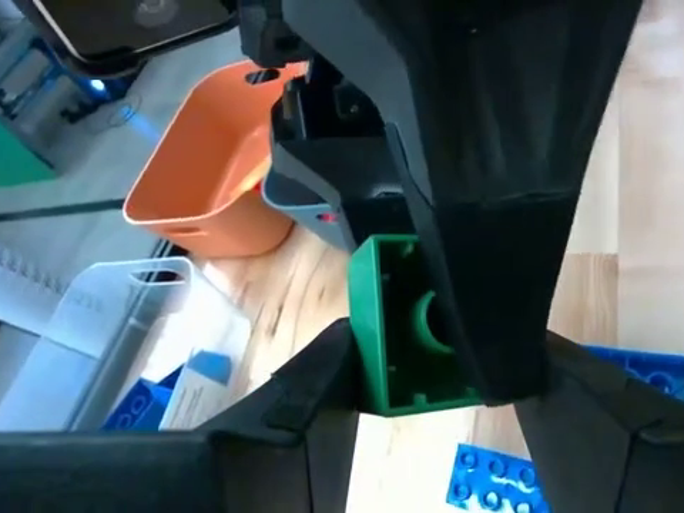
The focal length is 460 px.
How long would a straight line from the square green brick at (401,331) to the spot at pixel (559,220) be? (in cm) -> Just about 3.7 cm.
From where the camera is, is the square green brick at (401,331) the more distant one compared to the spot at pixel (241,210)? -> No
What is the distance between the camera and the spot at pixel (30,80)? (in cm) -> Maybe 329.7 cm.
How distant is the spot at pixel (331,43) from the spot at pixel (30,80)? (in cm) -> That's roughly 398.8 cm.
Which object has the greater depth, the spot at pixel (559,220) or the spot at pixel (197,61)? -> The spot at pixel (197,61) is more distant.
